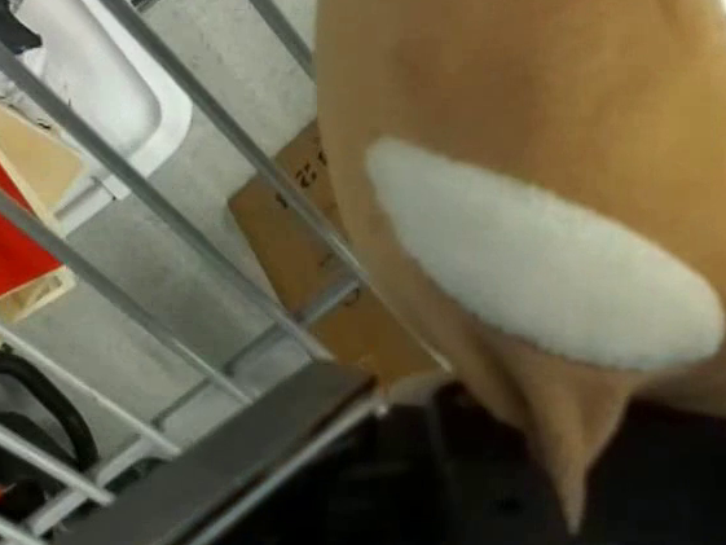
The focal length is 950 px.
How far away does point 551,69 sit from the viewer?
4.31 inches

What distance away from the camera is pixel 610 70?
11.0 centimetres

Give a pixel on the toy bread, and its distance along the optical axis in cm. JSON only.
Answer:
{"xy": [572, 27], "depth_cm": 10.9}

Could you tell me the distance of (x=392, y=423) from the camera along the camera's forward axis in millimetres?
126

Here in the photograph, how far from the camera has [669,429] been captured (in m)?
0.12

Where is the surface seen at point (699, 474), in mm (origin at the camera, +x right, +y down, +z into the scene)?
(37, 22, 106)

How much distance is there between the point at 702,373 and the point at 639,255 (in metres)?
0.02

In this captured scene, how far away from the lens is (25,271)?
379 mm

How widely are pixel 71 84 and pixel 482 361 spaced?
49.6 centimetres

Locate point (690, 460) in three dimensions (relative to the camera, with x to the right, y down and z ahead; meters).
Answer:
(0.037, 0.021, 0.109)

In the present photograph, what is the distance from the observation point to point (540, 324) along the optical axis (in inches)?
4.65

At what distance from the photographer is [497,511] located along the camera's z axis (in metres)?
0.09

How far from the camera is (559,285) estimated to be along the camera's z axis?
4.55 inches
